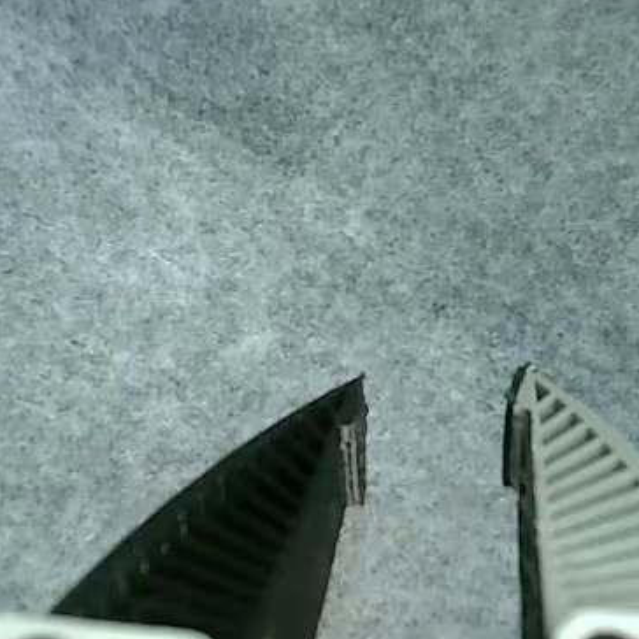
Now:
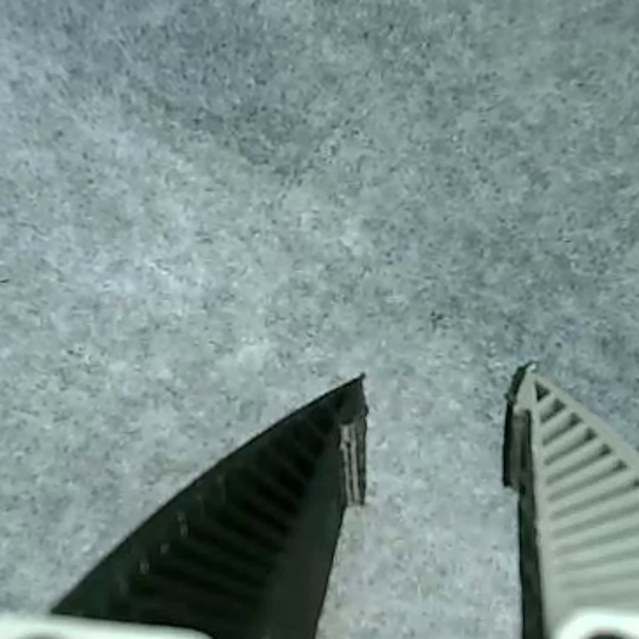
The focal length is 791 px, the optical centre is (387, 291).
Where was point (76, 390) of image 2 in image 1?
[79, 380]
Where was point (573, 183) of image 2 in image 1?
[575, 173]
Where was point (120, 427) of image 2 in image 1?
[123, 417]
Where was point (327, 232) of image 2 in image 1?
[330, 222]
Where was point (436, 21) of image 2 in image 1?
[439, 12]
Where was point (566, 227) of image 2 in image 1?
[568, 217]
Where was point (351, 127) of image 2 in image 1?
[354, 117]
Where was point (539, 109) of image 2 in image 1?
[542, 100]
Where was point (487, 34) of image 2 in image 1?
[489, 24]
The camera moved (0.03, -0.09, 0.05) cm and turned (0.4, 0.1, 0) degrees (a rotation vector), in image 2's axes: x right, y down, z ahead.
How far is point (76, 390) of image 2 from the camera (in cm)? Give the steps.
Match in image 1: (79, 380)
Lens distortion: small
With the camera's turn undone = (79, 380) rotated by (-0.4, -0.1, 0) degrees = (77, 386)
Disparity in y = 386 - 390 = -4 px, too small to triangulate
Estimated depth: about 16.1 cm
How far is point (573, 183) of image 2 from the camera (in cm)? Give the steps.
Match in image 1: (575, 173)
Lens distortion: small
With the camera's turn undone = (575, 173) rotated by (-0.4, -0.1, 0) degrees = (573, 179)
Disparity in y = 179 - 183 = -4 px, too small to triangulate
Estimated depth: about 14.9 cm
